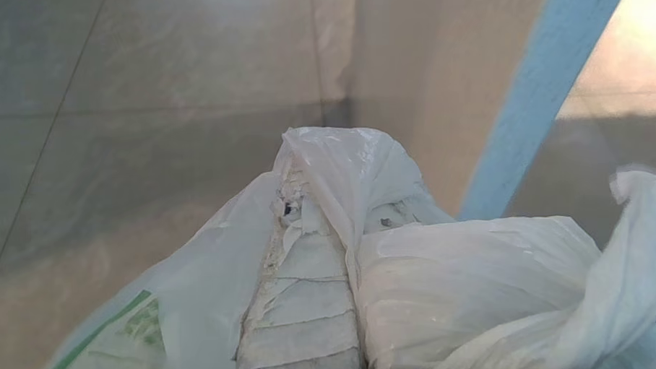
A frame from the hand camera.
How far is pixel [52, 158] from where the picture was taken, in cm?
93.4 cm.
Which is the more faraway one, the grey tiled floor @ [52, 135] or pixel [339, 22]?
Pixel [339, 22].
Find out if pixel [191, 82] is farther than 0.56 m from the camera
Yes.
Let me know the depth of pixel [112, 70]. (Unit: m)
1.110 m.
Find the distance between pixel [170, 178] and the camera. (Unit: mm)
911 mm.
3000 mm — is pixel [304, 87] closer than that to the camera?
Yes.
